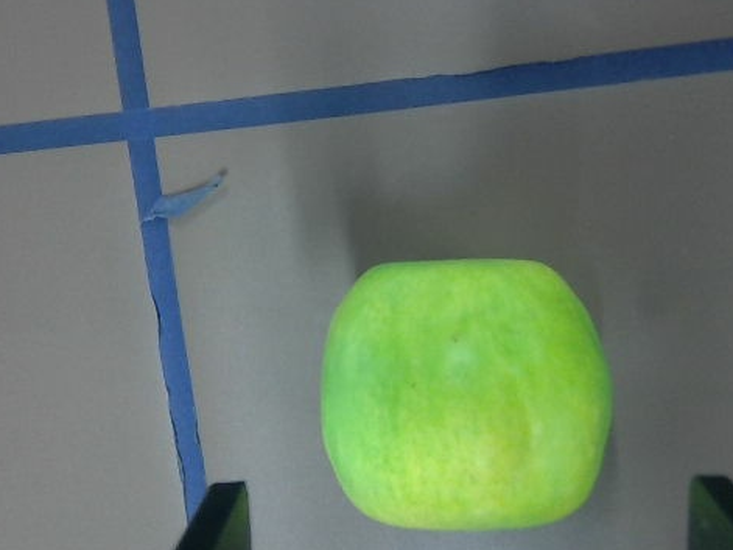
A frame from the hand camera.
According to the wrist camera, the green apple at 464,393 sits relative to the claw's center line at 2 cm up.
